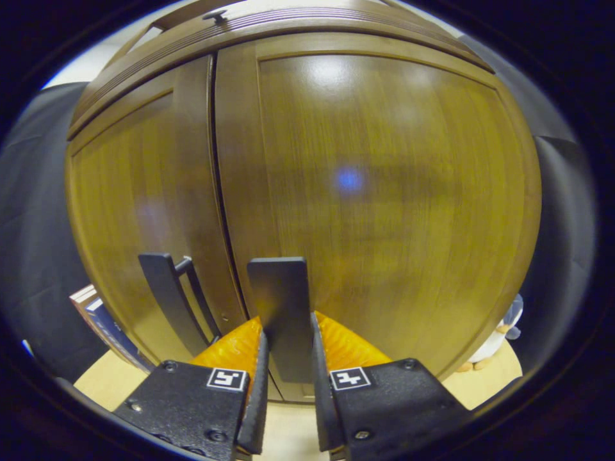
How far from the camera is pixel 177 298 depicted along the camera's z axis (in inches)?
4.10

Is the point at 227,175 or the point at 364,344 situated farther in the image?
the point at 227,175

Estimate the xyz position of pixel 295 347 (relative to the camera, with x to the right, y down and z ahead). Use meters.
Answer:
(-0.006, 0.090, 0.118)

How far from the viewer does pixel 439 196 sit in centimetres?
11.7

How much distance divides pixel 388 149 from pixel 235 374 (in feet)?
0.505

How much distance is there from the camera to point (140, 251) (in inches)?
5.64

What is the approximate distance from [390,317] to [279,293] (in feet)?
0.349

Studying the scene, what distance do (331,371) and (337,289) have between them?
0.261ft

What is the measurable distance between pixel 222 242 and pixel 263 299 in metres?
0.056

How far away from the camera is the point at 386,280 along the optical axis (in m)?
0.139

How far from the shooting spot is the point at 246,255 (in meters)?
0.137

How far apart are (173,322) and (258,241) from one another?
0.096 m

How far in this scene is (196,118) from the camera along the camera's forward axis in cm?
10.6

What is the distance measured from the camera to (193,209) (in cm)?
12.8

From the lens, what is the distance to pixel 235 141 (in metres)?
0.111

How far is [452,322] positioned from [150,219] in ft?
1.004

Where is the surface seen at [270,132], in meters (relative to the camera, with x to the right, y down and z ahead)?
(-0.021, -0.067, 0.109)

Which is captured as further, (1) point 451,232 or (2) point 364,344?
(1) point 451,232

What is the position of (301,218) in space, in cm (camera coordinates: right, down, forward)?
(-0.4, -0.8, 12.7)

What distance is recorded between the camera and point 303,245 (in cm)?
13.2
